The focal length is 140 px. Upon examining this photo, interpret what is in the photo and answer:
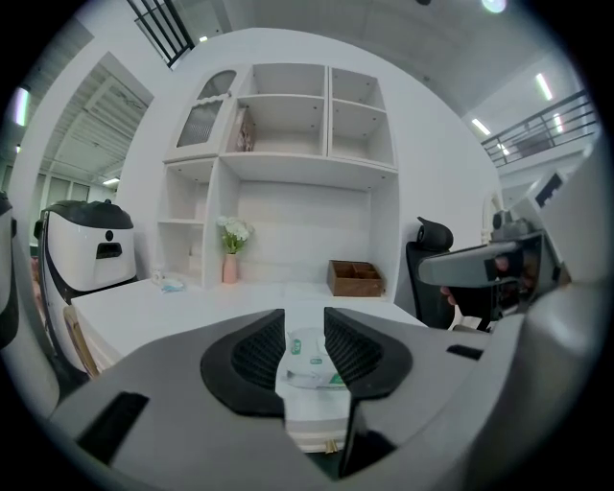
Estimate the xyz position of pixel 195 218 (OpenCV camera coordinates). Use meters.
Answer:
(-0.600, -0.131, 0.679)

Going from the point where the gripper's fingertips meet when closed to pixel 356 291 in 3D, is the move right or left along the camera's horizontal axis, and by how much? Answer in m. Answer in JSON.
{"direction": "right", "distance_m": 0.186}

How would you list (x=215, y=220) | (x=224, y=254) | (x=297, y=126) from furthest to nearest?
(x=297, y=126)
(x=224, y=254)
(x=215, y=220)

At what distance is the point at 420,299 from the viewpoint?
0.522 metres

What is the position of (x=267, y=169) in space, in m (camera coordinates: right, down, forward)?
(-0.158, -0.308, 0.563)

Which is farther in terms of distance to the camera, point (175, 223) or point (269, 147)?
point (269, 147)

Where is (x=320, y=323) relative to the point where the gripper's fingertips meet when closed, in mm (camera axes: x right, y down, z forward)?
(35, 161, 238)

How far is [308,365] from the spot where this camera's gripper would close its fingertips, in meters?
0.128

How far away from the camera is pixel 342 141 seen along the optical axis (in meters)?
0.710

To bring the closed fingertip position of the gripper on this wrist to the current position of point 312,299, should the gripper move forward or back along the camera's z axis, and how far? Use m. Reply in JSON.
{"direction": "forward", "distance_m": 0.384}

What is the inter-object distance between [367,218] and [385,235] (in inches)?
6.96

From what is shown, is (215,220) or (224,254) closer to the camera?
(215,220)

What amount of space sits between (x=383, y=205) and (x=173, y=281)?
2.951 ft

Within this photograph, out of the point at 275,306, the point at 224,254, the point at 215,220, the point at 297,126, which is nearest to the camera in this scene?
the point at 275,306

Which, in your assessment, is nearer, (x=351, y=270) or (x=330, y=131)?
(x=330, y=131)

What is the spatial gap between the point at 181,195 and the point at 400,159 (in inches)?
48.32

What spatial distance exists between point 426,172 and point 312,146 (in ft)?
2.512

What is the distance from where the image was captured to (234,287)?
1.766ft

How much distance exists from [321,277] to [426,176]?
36.76 inches

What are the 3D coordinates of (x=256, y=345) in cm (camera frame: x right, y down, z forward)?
(-2.9, 6.2, 7.3)

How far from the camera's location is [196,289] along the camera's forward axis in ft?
1.459

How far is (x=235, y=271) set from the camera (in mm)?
589

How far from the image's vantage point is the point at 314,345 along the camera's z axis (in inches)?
8.12

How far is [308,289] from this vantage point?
59.7 cm

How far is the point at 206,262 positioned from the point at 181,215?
0.344 m

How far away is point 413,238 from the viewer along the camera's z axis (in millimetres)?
734

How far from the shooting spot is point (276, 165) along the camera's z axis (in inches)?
20.76
